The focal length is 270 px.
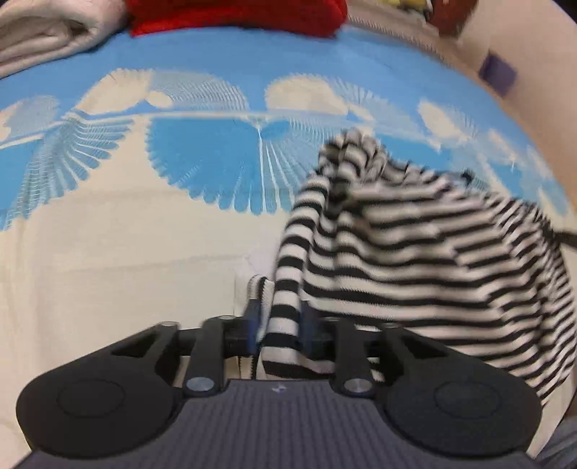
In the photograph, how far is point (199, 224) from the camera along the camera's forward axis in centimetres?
21.3

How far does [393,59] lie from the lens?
2.002 feet

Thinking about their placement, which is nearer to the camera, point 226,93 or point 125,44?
point 226,93

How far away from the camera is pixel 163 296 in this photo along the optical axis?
0.176 metres

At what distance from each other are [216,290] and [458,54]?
1.788 m

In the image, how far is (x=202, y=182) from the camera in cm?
23.6

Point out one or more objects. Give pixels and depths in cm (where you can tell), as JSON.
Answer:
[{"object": "garment", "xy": [415, 253]}, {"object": "bedspread", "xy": [144, 253], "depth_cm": 18.9}]

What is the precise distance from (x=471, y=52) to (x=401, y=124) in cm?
137.0

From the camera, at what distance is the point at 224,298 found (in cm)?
18.5

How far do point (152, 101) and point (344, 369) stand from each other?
36.6 cm

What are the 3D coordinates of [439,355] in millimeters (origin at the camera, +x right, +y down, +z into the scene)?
(51, 36, 70)

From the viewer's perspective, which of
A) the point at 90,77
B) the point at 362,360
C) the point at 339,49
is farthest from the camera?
the point at 339,49

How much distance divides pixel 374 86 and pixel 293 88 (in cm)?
19.7

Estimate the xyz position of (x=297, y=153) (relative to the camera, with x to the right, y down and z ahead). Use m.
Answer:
(0.018, -0.096, 0.282)

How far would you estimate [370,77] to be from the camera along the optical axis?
18.62 inches

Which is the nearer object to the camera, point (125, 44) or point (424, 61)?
point (125, 44)

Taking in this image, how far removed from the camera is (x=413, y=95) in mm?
476

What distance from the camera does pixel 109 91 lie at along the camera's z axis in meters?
0.285
